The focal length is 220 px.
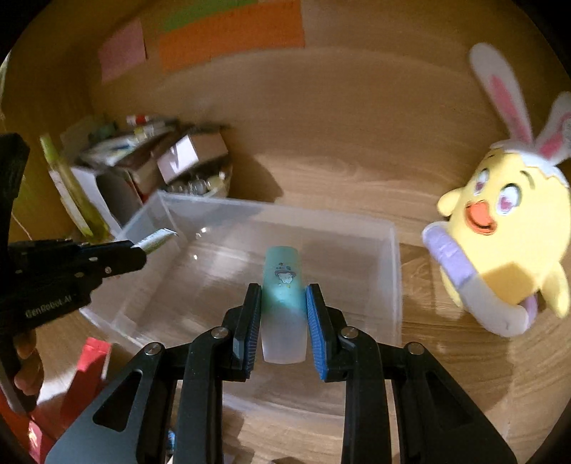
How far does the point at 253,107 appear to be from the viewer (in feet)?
0.78

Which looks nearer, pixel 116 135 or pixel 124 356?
pixel 124 356

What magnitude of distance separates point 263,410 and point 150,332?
0.14 meters

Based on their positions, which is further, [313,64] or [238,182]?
[238,182]

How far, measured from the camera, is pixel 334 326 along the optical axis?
82mm

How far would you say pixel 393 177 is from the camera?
244 mm

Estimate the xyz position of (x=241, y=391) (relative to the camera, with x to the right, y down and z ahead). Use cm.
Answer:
(-3.4, 13.1, 15.2)

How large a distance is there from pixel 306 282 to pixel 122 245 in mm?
177

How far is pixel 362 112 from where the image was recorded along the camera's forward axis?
203 millimetres

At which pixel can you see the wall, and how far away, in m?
(321, 89), 0.199 m

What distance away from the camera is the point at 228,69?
206mm

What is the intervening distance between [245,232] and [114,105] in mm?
381

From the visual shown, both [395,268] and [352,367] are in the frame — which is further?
[395,268]

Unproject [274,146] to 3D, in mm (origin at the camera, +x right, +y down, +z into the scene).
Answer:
(-9, -118, 272)

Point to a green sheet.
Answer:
[207,14]

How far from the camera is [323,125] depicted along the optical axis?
0.23 m

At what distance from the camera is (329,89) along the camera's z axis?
0.20 meters

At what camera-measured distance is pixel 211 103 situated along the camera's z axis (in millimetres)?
247

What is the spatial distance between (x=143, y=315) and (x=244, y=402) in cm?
14.7
